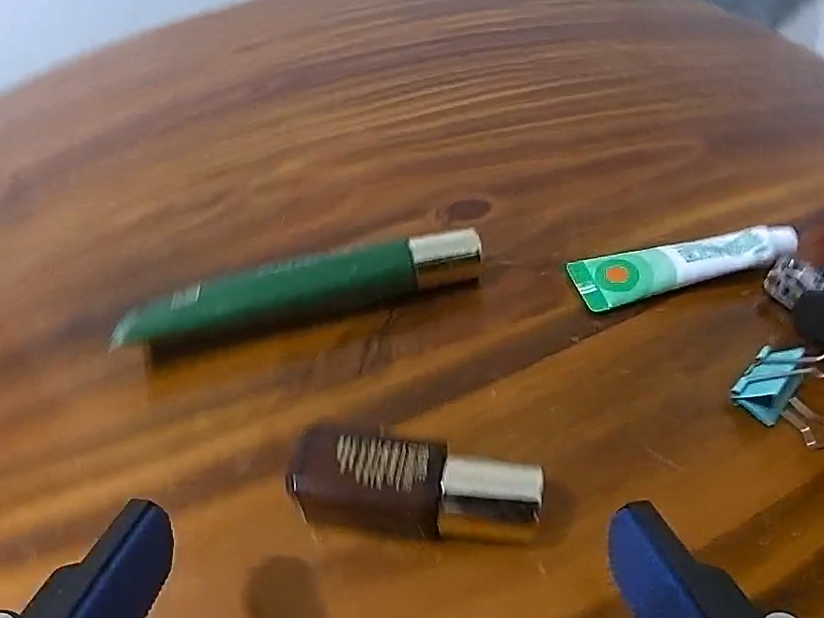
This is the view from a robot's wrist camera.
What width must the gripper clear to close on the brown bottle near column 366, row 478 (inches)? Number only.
0.9
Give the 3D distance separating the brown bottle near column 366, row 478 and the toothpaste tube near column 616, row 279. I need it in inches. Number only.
4.5
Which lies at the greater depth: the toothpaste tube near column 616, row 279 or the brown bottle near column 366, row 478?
toothpaste tube
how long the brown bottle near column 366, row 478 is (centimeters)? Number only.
5.9
